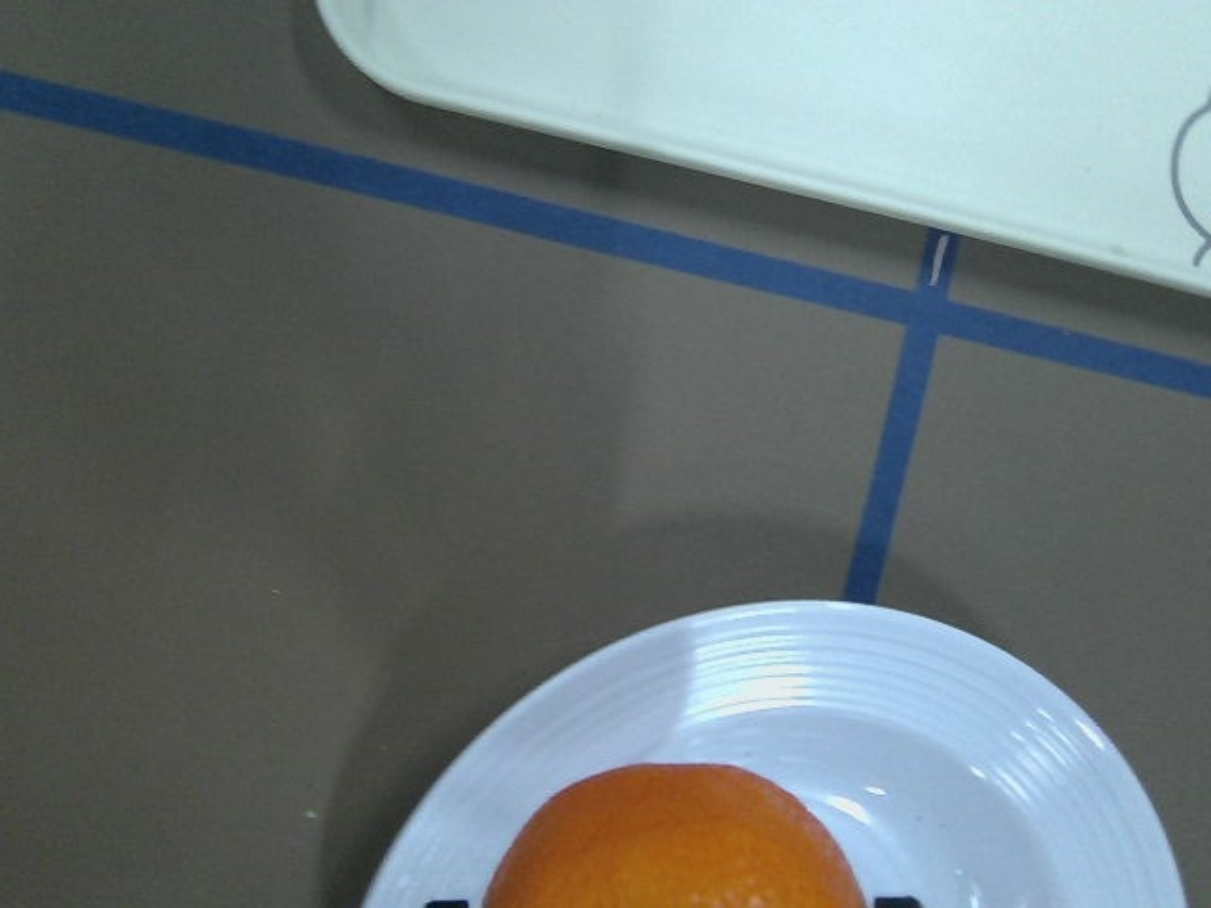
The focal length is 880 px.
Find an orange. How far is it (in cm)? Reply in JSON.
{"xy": [676, 844], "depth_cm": 14.8}
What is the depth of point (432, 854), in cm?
20.7
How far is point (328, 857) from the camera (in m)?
0.24
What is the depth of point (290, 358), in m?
0.24
